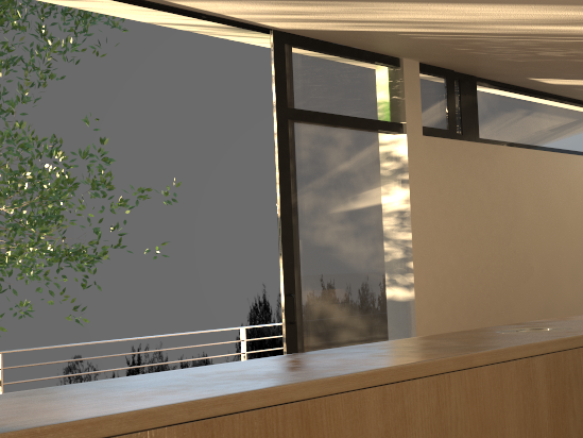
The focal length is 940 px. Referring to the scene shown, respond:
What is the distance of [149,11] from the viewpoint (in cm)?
517

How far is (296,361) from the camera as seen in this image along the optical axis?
4.42ft

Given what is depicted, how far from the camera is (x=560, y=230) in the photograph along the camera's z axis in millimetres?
7234

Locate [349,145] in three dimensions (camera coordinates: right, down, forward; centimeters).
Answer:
(35, -45, 571)

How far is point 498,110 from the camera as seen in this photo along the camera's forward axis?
693 cm

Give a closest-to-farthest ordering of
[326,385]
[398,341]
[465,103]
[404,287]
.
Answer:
[326,385], [398,341], [404,287], [465,103]

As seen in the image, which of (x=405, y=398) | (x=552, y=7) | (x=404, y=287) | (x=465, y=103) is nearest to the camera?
(x=405, y=398)

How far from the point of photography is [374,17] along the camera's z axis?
15.1 feet

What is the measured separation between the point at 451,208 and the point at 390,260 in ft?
2.33

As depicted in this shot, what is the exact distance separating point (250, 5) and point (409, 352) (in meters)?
3.50

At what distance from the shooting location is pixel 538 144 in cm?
728

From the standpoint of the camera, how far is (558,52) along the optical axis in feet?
17.0

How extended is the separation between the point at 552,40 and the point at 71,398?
4183 millimetres

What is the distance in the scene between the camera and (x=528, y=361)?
1.40 metres

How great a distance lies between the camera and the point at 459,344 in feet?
4.80

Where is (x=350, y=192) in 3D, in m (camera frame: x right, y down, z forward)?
(0.36, -0.16, 5.69)

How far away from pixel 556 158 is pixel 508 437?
20.5ft

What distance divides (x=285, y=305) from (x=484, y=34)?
1829 mm

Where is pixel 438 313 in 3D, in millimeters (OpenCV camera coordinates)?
(959, 620, 6113)

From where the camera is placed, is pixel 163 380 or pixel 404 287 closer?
pixel 163 380

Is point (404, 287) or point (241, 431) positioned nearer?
point (241, 431)

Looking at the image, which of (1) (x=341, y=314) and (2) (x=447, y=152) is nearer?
(1) (x=341, y=314)

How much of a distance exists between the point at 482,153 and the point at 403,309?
140 centimetres
